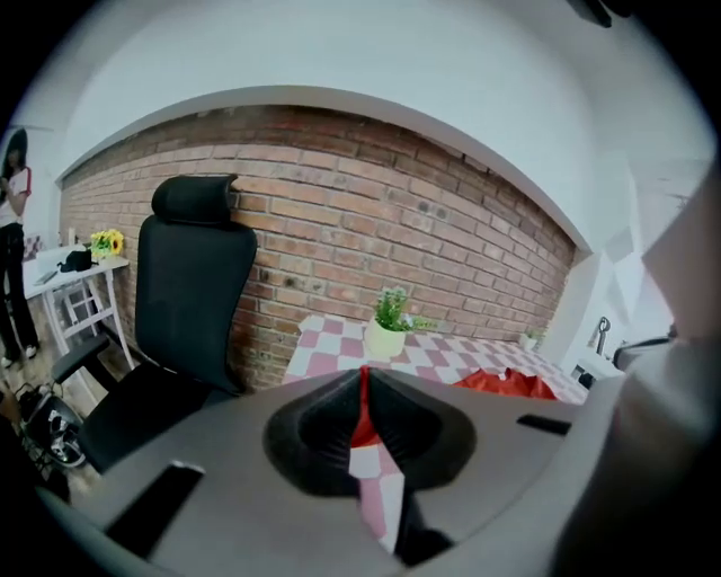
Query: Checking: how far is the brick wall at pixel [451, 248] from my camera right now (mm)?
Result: 574
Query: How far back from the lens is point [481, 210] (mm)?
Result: 539
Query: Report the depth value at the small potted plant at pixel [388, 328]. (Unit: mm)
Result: 443
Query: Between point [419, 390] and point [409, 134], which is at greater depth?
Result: point [409, 134]
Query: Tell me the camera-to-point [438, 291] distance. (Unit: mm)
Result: 616
